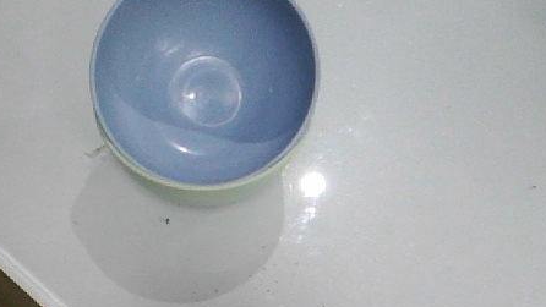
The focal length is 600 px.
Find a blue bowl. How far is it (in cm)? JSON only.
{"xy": [203, 61], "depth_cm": 40.5}
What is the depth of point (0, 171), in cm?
41.1
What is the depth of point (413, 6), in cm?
47.4
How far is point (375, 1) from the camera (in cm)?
47.8
